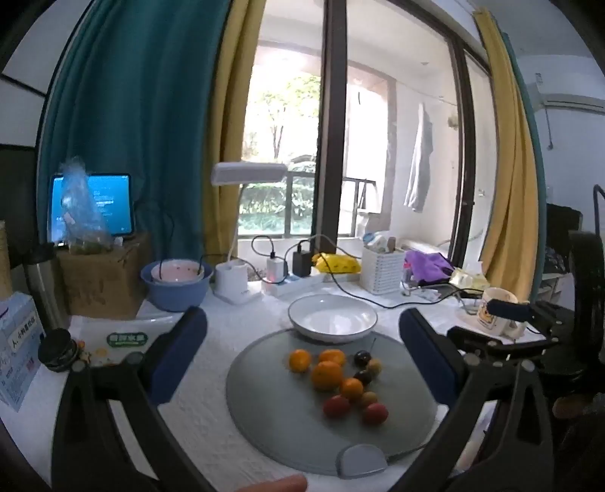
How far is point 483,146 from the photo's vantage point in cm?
113.4

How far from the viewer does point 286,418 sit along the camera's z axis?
226 millimetres

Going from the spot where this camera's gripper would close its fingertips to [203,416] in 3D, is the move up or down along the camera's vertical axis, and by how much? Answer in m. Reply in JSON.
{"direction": "down", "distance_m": 0.173}

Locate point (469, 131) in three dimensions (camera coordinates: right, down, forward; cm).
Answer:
(90.4, -61.3, 88.8)

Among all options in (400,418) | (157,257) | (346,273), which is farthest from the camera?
(346,273)

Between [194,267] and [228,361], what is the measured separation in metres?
0.256

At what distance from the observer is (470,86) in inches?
31.87

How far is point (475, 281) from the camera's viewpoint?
0.507 metres

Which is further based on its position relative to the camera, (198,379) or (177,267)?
(177,267)

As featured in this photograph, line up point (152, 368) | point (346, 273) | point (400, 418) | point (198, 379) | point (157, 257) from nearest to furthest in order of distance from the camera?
point (152, 368)
point (400, 418)
point (198, 379)
point (157, 257)
point (346, 273)

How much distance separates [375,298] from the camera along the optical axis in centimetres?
57.0

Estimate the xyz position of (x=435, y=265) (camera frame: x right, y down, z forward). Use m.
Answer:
(0.445, 0.067, 0.676)

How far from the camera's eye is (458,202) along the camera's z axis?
1.011 meters

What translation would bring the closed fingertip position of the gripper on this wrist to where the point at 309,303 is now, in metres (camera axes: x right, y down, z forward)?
(0.019, 0.092, 0.367)

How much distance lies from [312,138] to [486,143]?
4.403ft

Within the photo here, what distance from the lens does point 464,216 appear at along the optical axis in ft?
3.256

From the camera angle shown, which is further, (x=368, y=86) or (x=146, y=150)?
(x=368, y=86)

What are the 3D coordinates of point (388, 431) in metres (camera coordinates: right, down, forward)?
(0.106, 0.225, 0.198)

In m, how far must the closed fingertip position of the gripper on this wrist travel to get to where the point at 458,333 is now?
0.136

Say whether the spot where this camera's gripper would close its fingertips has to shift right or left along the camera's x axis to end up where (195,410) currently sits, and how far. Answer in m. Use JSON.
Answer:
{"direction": "left", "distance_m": 0.131}

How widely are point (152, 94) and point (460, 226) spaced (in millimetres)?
1384

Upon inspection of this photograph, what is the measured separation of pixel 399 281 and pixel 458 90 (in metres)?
1.155

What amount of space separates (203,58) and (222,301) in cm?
57.8

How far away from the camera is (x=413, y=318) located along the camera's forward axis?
0.309ft

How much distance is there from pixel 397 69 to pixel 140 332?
140.3 cm

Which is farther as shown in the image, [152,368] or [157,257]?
[157,257]

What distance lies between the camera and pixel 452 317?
1.481ft
